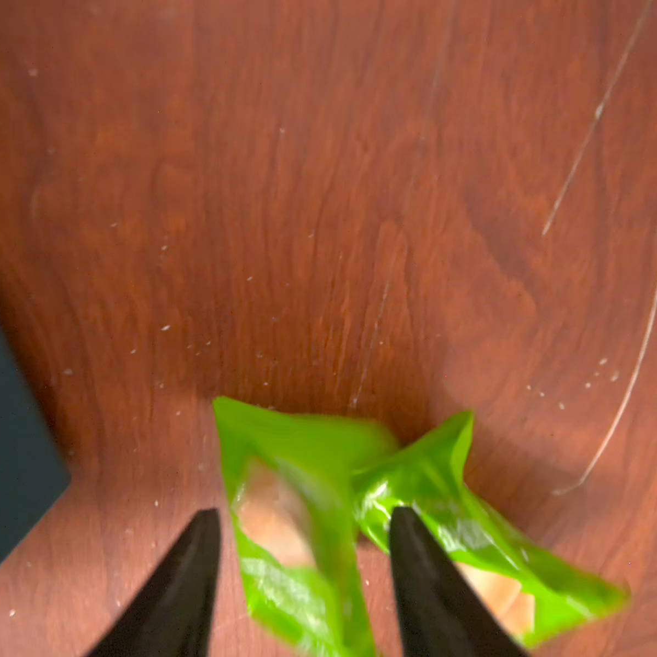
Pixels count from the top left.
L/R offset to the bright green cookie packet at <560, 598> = Right: 2.6 inches
